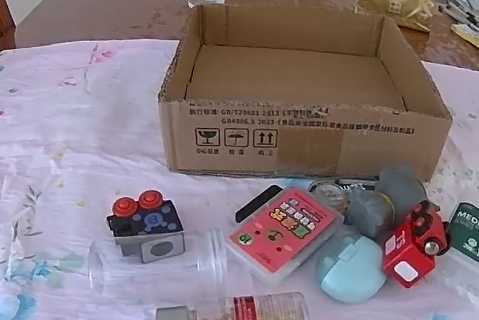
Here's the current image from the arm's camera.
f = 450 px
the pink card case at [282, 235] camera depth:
33.2 cm
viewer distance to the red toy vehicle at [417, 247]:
28.7 cm
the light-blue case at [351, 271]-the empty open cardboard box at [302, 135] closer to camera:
the light-blue case
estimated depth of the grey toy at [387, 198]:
33.0 cm
